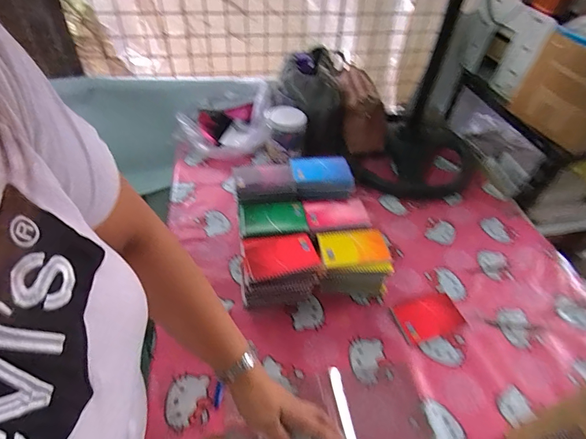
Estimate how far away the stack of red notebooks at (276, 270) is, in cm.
70.4
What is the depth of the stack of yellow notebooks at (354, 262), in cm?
72.8
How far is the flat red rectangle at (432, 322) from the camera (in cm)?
69.8
